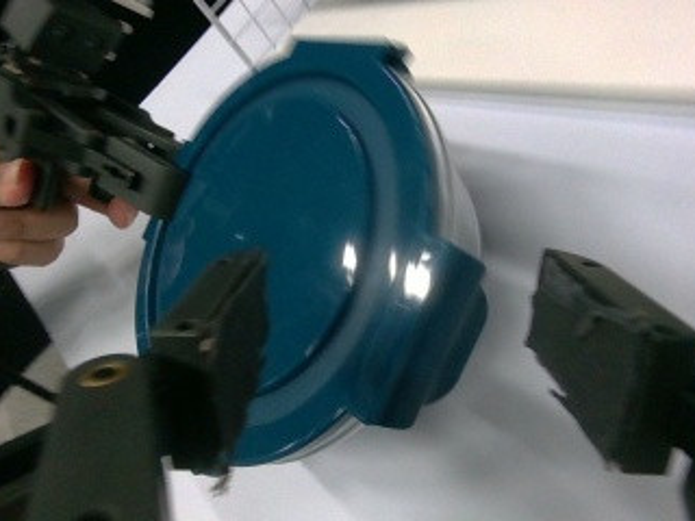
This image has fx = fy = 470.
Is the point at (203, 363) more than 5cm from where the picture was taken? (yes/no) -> Yes
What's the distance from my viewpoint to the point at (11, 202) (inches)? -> 8.9in
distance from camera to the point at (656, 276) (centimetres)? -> 16.7cm
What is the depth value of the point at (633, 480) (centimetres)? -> 14.0cm
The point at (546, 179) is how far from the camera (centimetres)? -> 21.3cm
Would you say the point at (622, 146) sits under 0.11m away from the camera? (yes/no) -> No
